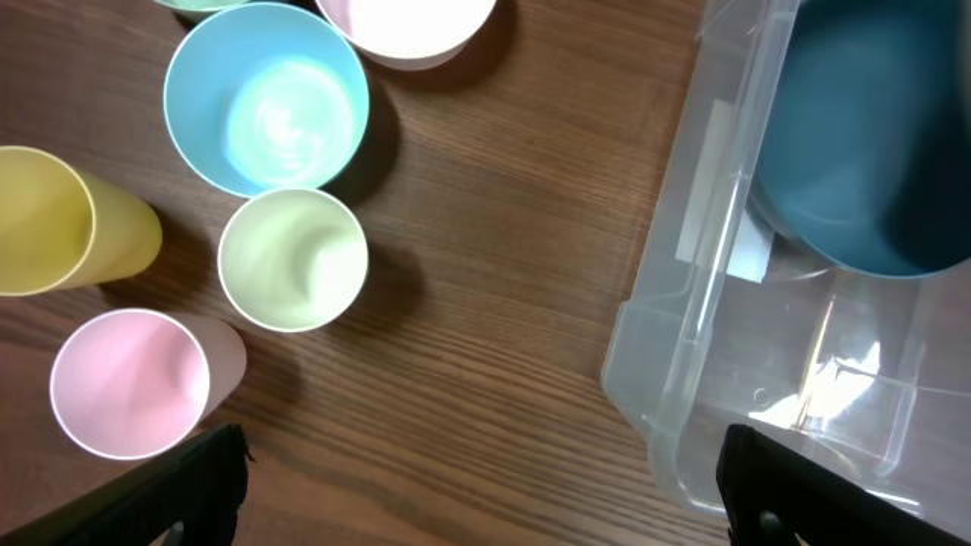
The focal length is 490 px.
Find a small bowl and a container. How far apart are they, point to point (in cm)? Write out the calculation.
Small bowl: at (264, 100), depth ≈ 33.6 cm
Container: at (791, 346), depth ≈ 36.7 cm
Gap in the image plane ≈ 41.9 cm
Depth gap = 36.7 - 33.6 = 3.1 cm
Total distance = sqrt(gap in the image plane^2 + depth gap^2) = sqrt(41.9^2 + 3.1^2) = 42.0 cm
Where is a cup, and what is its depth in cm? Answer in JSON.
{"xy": [79, 228], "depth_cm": 32.4}
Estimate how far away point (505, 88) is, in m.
0.353
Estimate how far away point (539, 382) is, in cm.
35.1
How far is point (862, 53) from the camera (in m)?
0.356
